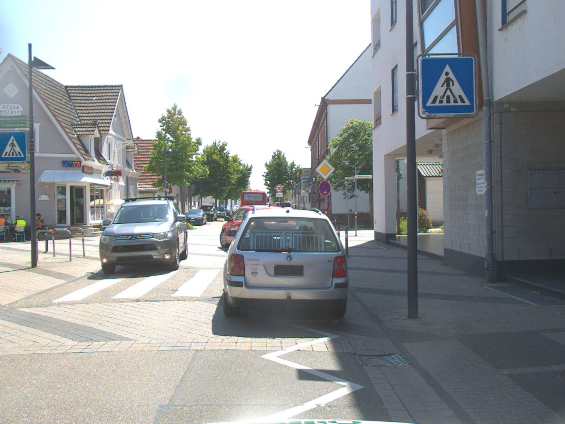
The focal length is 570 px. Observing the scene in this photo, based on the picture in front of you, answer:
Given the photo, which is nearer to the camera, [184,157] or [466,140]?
[466,140]

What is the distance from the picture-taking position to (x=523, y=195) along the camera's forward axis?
10.5 m

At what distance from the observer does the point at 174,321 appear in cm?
770

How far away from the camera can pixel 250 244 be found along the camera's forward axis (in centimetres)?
751

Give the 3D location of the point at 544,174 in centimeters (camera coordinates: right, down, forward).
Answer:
(484, -67, 1050)

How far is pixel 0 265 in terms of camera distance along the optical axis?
16.0 meters

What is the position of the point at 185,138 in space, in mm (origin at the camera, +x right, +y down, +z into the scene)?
(-7492, -5421, 44091)

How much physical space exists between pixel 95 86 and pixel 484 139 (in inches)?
1271

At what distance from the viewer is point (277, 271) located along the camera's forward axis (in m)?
7.08

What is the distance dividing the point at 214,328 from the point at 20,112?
27.6 metres

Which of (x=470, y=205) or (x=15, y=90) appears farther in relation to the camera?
(x=15, y=90)

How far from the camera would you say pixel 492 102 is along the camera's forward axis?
1035 centimetres

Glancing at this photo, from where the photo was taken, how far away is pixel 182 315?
8172 millimetres

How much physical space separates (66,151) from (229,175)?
122 feet

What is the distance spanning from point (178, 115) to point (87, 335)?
39892 mm

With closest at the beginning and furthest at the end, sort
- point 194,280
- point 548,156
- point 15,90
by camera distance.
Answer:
1. point 548,156
2. point 194,280
3. point 15,90

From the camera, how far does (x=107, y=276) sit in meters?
13.2

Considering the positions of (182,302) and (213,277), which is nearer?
(182,302)

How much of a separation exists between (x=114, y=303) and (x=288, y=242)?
3.59 meters

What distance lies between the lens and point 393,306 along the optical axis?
860cm

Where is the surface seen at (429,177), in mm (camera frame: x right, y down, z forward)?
(9819, -2183, 37932)

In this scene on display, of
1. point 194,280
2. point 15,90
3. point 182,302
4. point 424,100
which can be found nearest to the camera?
point 424,100

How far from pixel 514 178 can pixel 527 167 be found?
30cm
